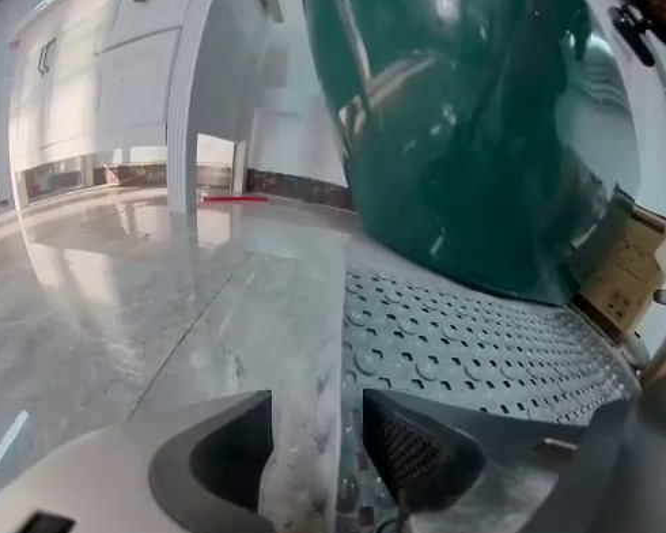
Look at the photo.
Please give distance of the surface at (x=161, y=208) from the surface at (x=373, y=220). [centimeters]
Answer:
55.4 cm
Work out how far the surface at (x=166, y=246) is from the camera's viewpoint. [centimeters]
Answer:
26.8 cm
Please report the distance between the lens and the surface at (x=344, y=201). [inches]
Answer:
35.2 in
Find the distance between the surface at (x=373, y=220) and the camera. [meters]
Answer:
0.495 m
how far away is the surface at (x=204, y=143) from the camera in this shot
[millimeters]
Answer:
795 mm
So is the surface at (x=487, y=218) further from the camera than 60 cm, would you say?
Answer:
no
